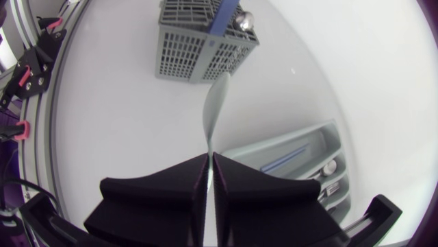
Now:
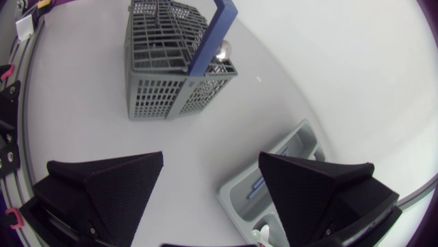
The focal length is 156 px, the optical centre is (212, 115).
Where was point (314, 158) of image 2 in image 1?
[334, 163]
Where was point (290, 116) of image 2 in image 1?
[318, 115]
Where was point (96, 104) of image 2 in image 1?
[129, 60]
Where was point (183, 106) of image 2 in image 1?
[206, 69]
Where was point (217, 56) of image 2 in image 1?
[241, 25]
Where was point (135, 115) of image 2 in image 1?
[161, 72]
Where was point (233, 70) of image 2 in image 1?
[255, 40]
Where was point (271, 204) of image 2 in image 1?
hidden
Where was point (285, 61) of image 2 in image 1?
[322, 62]
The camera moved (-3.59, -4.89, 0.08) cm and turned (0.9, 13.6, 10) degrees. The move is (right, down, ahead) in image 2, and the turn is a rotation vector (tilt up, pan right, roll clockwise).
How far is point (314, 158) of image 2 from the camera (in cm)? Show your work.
In image 1: (334, 163)
Lens distortion: too large to triangulate
Depth ≈ 39.1 cm
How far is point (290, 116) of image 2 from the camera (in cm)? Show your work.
In image 1: (318, 115)
Lens distortion: too large to triangulate
Depth ≈ 47.8 cm
